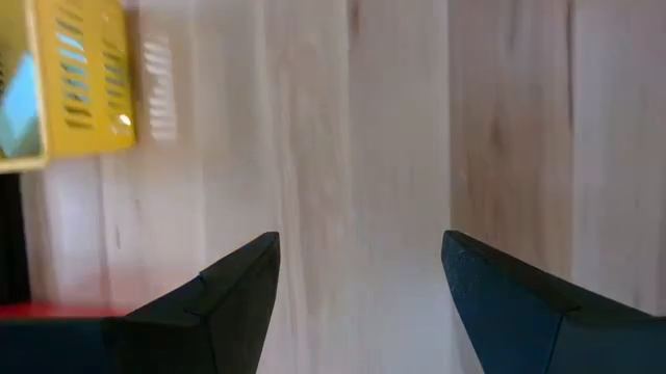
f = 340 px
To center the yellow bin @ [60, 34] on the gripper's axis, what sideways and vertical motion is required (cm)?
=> Left by 14.7 centimetres, up by 7.2 centimetres.
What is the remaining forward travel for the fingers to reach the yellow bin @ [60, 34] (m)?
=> About 0.085 metres.
